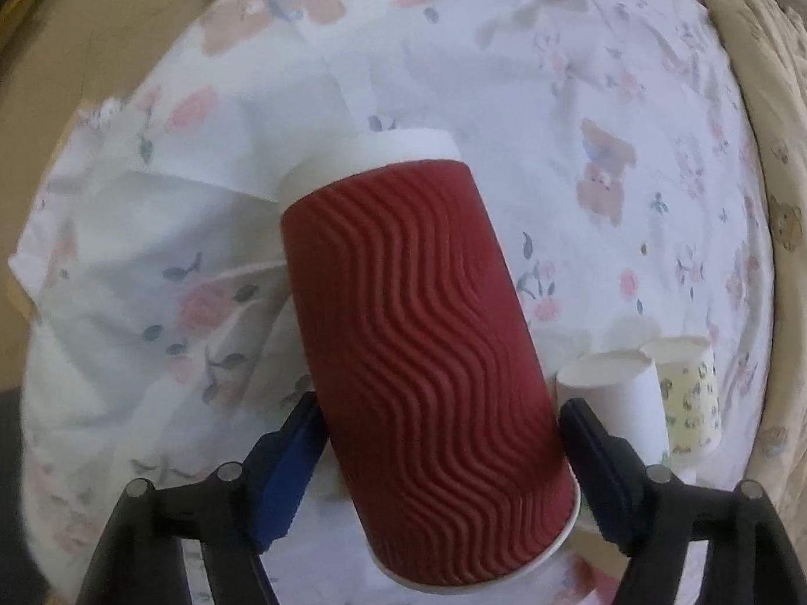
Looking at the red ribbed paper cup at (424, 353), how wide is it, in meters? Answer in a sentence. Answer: Edge to edge, the red ribbed paper cup at (424, 353) spans 0.061 m.
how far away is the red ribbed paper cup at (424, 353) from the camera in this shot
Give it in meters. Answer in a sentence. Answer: The camera sees the red ribbed paper cup at (424, 353) at a depth of 0.080 m.
